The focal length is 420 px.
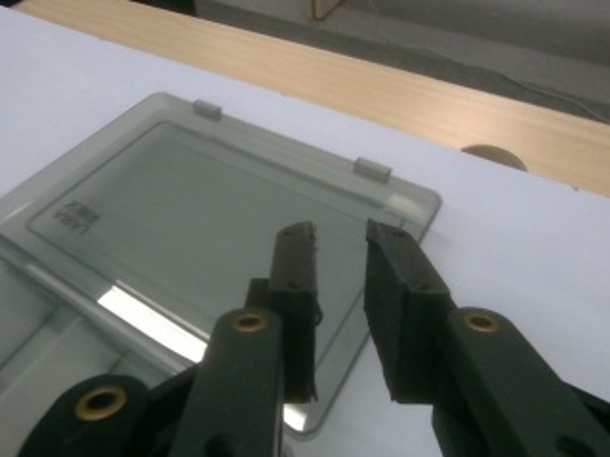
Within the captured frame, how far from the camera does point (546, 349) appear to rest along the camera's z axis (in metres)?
0.185

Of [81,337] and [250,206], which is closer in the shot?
[81,337]

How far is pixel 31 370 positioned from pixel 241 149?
17.2 centimetres

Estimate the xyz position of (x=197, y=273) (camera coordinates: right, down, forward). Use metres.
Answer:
(-0.057, 0.024, 0.219)

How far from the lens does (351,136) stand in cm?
27.7

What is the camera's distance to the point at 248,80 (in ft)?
1.171

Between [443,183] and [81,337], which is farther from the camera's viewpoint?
[443,183]

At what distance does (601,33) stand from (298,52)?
1725 mm

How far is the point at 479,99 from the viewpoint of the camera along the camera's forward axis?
1.072 ft

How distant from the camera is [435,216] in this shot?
233mm

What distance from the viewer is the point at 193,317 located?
20.3cm

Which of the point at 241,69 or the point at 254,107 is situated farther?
the point at 241,69

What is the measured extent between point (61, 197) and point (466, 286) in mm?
243

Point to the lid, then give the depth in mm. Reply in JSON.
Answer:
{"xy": [214, 223], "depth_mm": 238}

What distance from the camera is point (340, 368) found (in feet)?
0.606

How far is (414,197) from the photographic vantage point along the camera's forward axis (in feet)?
0.792

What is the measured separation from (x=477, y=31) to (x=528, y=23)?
21.7 cm

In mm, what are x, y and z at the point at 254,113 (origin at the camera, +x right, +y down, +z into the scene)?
(-36, -83, 297)
